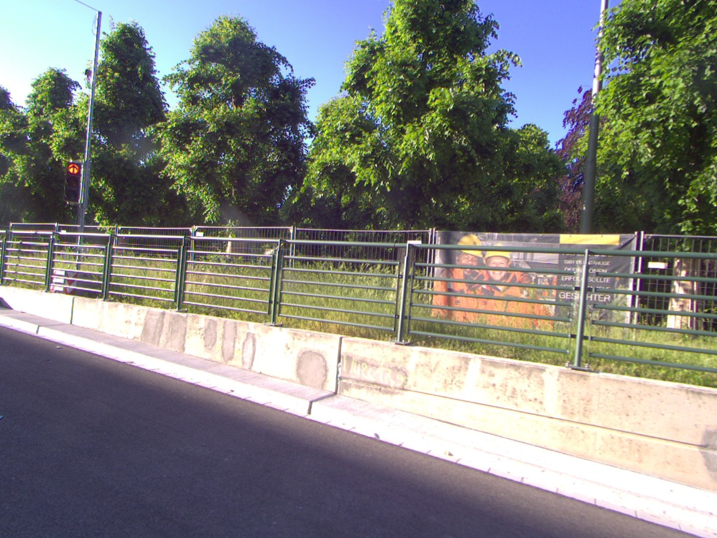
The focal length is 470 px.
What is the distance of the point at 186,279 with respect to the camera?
774cm

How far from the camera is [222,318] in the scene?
27.2ft

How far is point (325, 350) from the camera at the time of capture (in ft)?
20.1

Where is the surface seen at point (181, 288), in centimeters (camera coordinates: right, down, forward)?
(-294, 31, 774)

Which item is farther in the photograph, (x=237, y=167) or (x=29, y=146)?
(x=29, y=146)

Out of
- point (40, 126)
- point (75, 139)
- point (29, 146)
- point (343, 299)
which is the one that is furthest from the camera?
point (29, 146)

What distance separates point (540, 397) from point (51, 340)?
7820 mm

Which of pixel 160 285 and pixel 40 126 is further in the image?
pixel 40 126

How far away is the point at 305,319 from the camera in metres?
6.51

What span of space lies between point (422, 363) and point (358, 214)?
57.1ft

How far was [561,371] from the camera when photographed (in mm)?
4864

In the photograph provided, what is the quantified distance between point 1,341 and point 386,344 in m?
6.22

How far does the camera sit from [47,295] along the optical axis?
936 cm

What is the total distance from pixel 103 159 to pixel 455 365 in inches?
715

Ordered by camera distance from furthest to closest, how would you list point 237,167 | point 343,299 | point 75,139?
point 75,139 > point 237,167 > point 343,299

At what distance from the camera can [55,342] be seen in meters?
7.86

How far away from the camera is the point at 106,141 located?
2046cm

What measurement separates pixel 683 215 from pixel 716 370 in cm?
785

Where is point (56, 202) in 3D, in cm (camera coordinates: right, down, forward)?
(-1543, -324, 2378)

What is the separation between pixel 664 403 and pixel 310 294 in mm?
4490

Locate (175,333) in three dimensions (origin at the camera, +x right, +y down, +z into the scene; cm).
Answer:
(-295, 100, 748)

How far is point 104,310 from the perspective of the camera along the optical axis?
8380mm

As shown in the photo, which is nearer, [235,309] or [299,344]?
[299,344]
